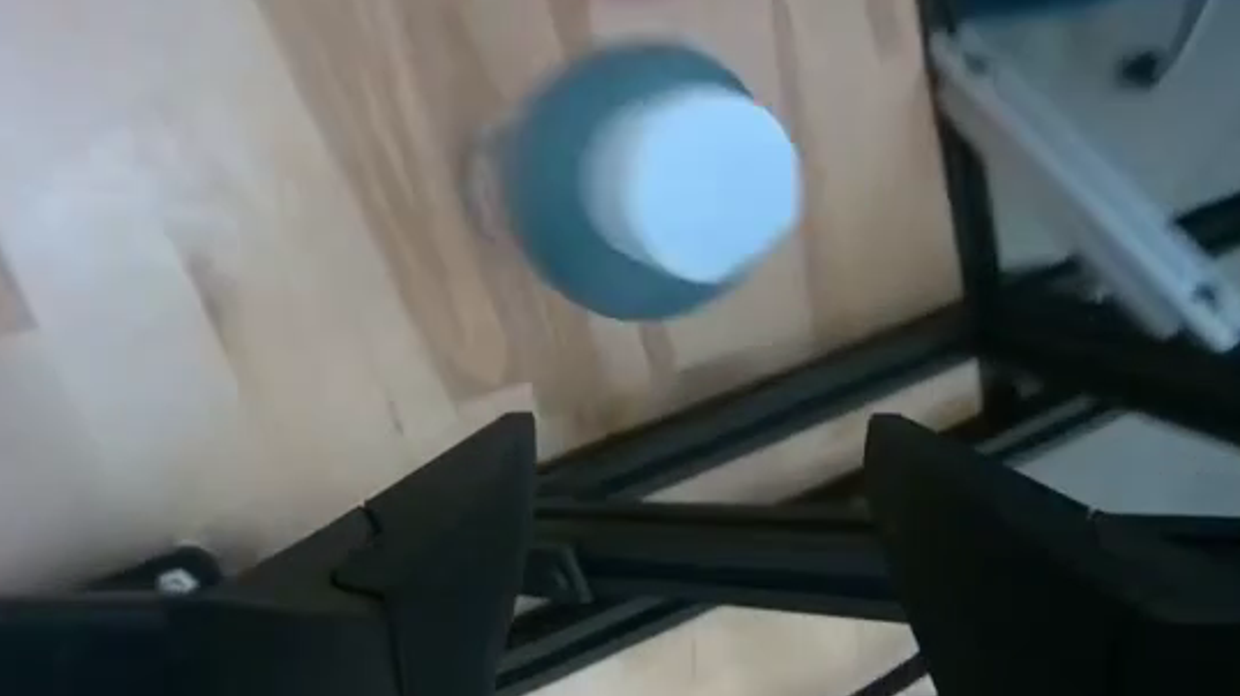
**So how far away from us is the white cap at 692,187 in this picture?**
Approx. 10.7 cm

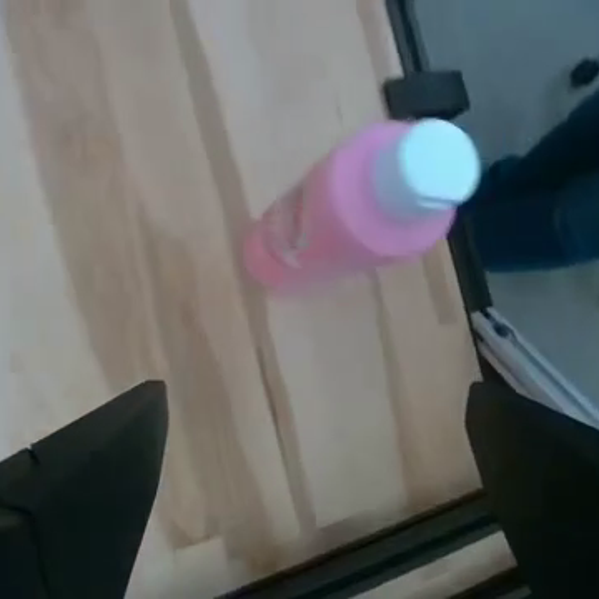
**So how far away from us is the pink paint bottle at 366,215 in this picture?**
Approx. 18.2 cm

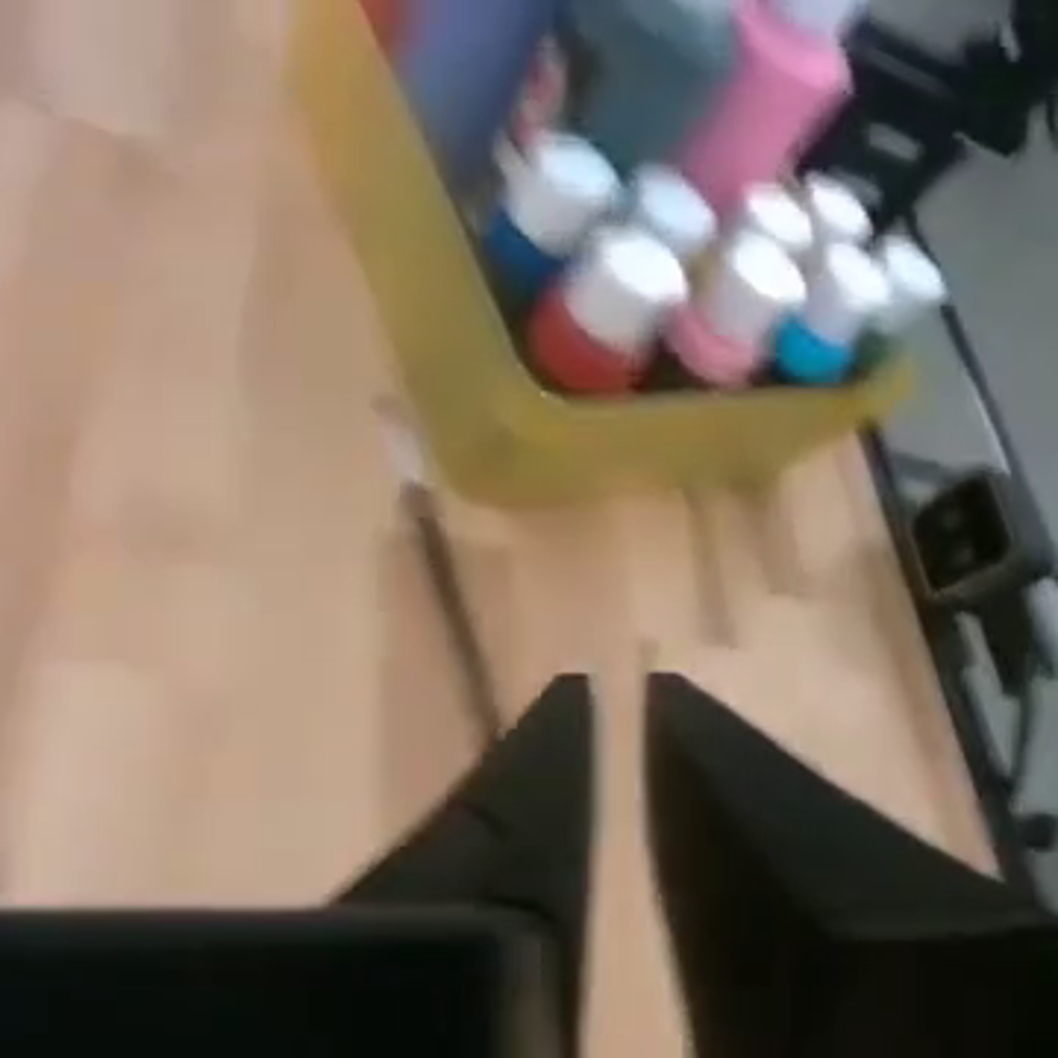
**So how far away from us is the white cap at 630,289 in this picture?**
Approx. 27.0 cm

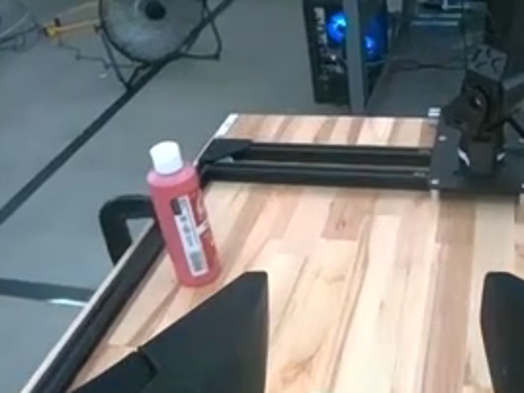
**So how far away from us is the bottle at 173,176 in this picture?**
Approx. 62.6 cm

